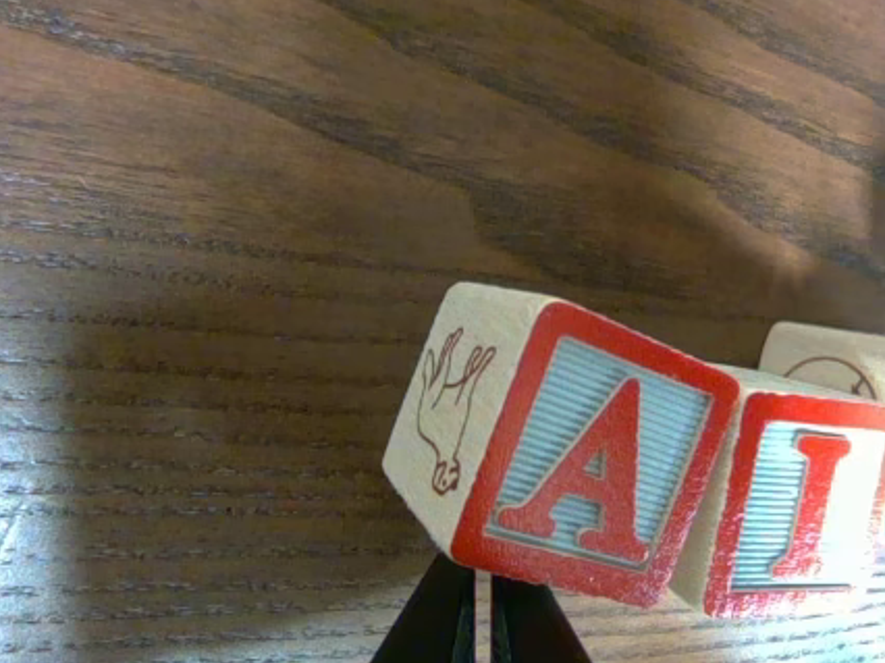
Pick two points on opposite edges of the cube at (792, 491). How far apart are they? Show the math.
Real size ≈ 3.1 cm
Opposite edges: (761, 616), (819, 388)
Size in pixels = √((819 - 761)² + (616 - 388)²) = 235 px
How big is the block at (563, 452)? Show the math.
Real size ≈ 3.8 cm
Opposite edges: (407, 390), (695, 504)
Size in pixels = √((695 - 407)² + (504 - 390)²) = 310 px
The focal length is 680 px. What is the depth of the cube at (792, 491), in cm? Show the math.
Depth = focal length × real size / size in pixels = 680 × 3.1 / 235 = 9.0 cm
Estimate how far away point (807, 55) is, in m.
0.12
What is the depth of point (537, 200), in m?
0.10
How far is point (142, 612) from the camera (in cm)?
8.8
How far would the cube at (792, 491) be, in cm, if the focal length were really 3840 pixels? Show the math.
Depth = focal length × real size / size in pixels = 3840 × 3.1 / 235 = 50.7 cm
